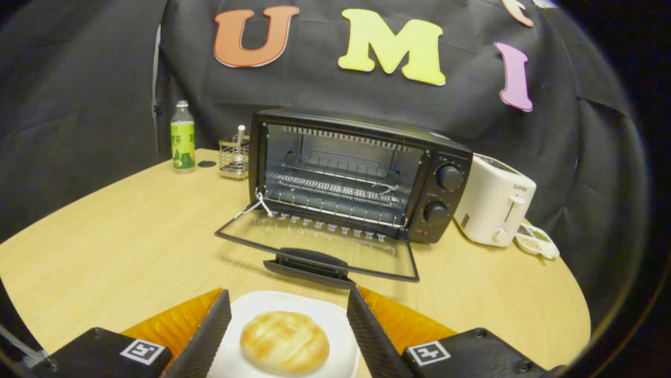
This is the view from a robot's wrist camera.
If I drew a straight line from pixel [435, 148] to pixel [356, 34], how long would it be?
a: 59 cm b: 107 cm c: 18 cm d: 33 cm
a
Let me know whether pixel [435, 148] is farther from the camera than 20 cm.
a: No b: Yes
b
Estimate, in the real 3D scene, the distance from pixel [436, 331] to pixel [142, 340].
a: 13 cm b: 6 cm
a
Pixel [481, 164] or pixel [436, 331], farther from camera?
a: pixel [481, 164] b: pixel [436, 331]
a
Estimate how far pixel [485, 234] lies from pixel [481, 164] in the physical scene.
a: 15 cm b: 48 cm c: 27 cm
a
How far off is pixel [142, 340] from whoever took this picture?
a: 3 cm b: 5 cm
b
Need the closer of pixel [238, 76] and pixel [485, 234] to the camera.
a: pixel [238, 76] b: pixel [485, 234]
b
depth of pixel [356, 34]
a: 62 cm b: 113 cm
a
